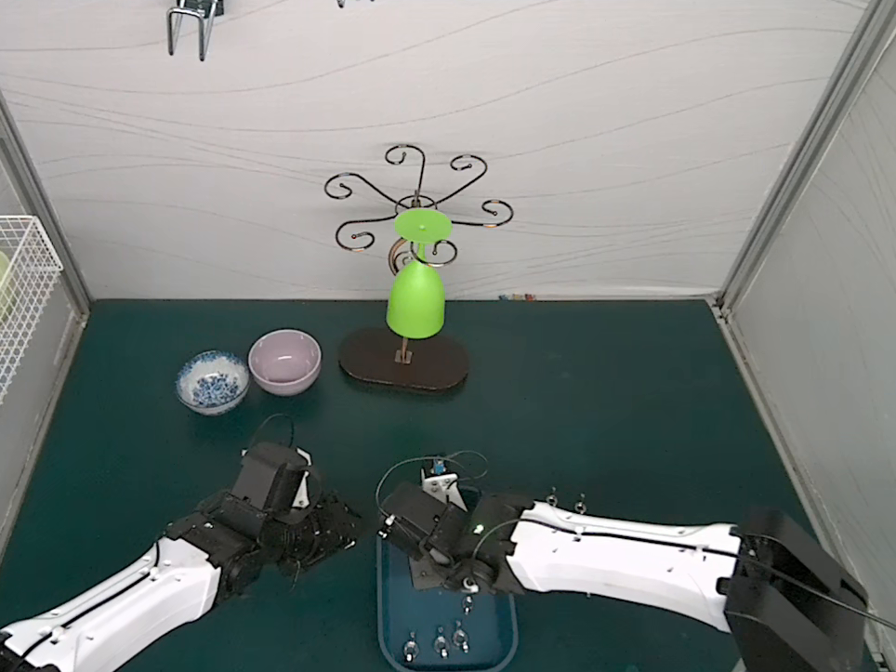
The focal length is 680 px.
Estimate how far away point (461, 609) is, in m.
0.869
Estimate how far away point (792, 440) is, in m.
1.105
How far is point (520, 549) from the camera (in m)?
0.576
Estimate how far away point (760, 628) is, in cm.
43.7
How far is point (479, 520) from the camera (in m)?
0.626
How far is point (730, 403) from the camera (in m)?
1.124
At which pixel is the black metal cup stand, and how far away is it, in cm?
(414, 351), 113.7 cm
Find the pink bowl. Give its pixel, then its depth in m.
(286, 362), 1.103 m
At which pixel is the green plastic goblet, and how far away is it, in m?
(416, 290), 0.927 m
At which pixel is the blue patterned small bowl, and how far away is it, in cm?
(209, 384), 110.3 cm
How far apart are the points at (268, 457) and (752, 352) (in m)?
0.955
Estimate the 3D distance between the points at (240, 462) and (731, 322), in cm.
101.2
